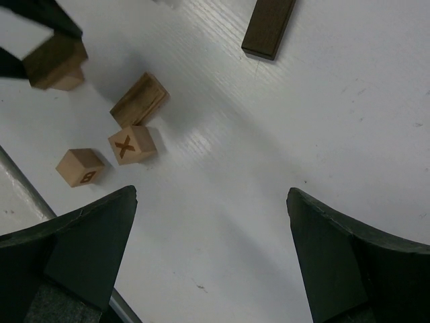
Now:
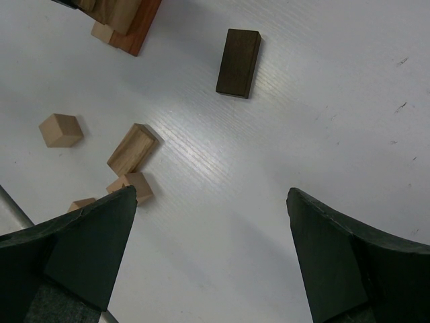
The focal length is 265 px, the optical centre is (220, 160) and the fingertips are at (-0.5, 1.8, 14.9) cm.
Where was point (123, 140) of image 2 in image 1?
[131, 89]
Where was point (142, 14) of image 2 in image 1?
out of view
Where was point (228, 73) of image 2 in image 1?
[257, 28]
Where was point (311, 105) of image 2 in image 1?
[340, 76]
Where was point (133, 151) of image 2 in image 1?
[140, 103]
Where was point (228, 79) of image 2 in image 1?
[257, 35]
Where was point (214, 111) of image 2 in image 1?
[235, 69]
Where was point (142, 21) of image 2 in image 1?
out of view
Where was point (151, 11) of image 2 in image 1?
out of view
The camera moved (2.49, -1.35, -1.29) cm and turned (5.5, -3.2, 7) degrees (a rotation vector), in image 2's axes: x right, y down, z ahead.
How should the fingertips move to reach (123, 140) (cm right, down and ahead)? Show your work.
Match in image 1: (131, 89)
Lens distortion: small
Without the rotation = (131, 89) rotated by (-5.5, 3.2, -7) degrees = (143, 127)
Disparity in x = 143 − 123 = 20 px
Pixels from centre = 143 − 220 = -77 px
Depth = (focal length × move right − pixels from centre × move ahead) / disparity = (265 × 2.49 − (-77) × (-1.29)) / 20 = (659.85 − 99.33) / 20 = 560.52 / 20 = 28.0 cm
Right of the camera = (x − centre x) × depth / focal length = (123 − 220) × 28.0 / 265 = -10.2 cm
Down from the camera = (y − centre y) × depth / focal length = (140 − 160) × 28.0 / 265 = -2.1 cm
From the fingertips = (right, down, depth) − fingertips = (-10.2, -2.1, 28.0) − (-0.5, 1.8, 14.9) = (-9.7, -3.9, 13.1) cm
Is that point where the fingertips would close? no
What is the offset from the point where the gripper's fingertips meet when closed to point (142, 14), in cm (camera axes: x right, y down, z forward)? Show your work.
Match in image 1: out of view, so can't triangulate
Depth ≈ 27.6 cm
Right of the camera = (x − centre x) × depth / focal length = (142 − 220) × 27.6 / 265 = -8.1 cm
Down from the camera = (y − centre y) × depth / focal length = (14 − 160) × 27.6 / 265 = -15.2 cm
From the fingertips = (right, down, depth) − fingertips = (-8.1, -15.2, 27.6) − (-0.5, 1.8, 14.9) = (-7.6, -17.0, 12.7) cm
Is that point where the fingertips would close? no
